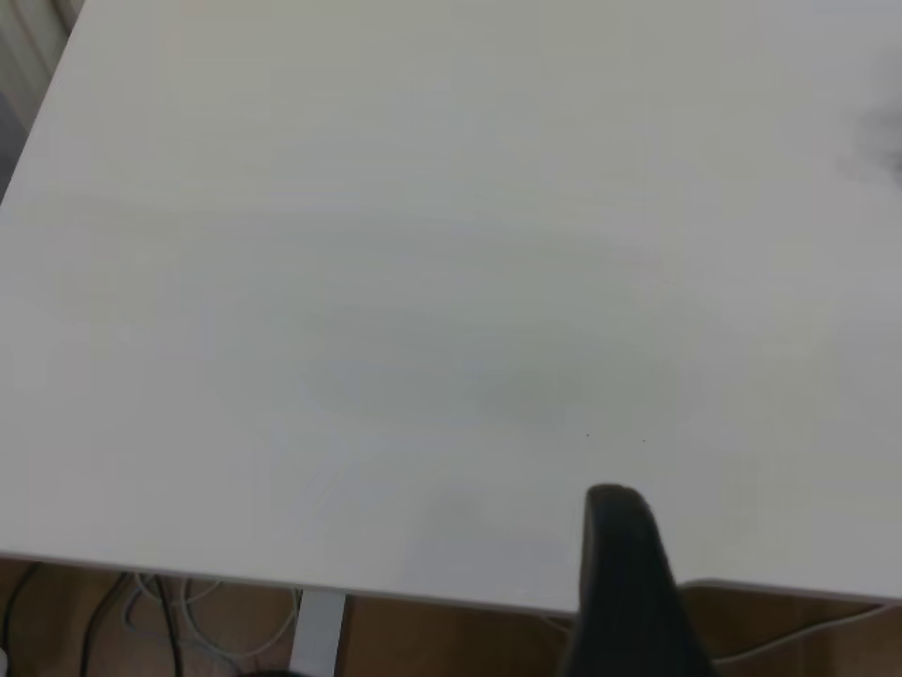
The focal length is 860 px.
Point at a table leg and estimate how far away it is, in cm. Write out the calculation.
Location: (317, 636)
Endpoints: (294, 629), (339, 636)
Size in pixels = sqrt((339 - 294)**2 + (636 - 629)**2) = 46 px
True size ~ 7.4 cm
Distance from the camera = focal length * true size / size in pixels = 860 * 7.4 / 46 = 138.3 cm
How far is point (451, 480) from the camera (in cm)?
48.9
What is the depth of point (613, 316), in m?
0.533
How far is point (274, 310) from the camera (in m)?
0.538
